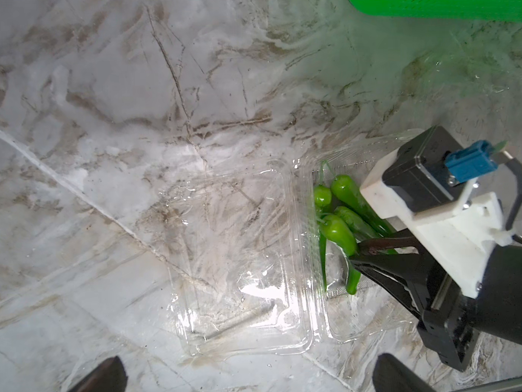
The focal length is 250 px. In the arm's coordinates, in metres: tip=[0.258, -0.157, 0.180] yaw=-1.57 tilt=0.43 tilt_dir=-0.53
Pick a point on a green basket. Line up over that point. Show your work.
Green basket: at (515, 5)
Where the gripper would land: (213, 259)
Gap right in the image ≈ 0.274 m
Gap up in the image ≈ 0.222 m
Image right, in the arm's axes = (cos(yaw), sin(yaw)) = (cos(-1.57), sin(-1.57)) = (0.001, -1.000)
Image up, in the arm's axes = (-sin(yaw), cos(yaw)) = (1.000, 0.001)
Move = gap right * image right + gap up * image up = 0.274 * (0.001, -1.000) + 0.222 * (1.000, 0.001) = (0.222, -0.274) m
New position = tip + move = (0.258, -0.157) + (0.222, -0.274) = (0.480, -0.431) m
Length of the move = sqrt(0.222^2 + (-0.274)^2) = 0.353 m
Already lined up (within 0.02 m)? 0.353 >= 0.02, so no
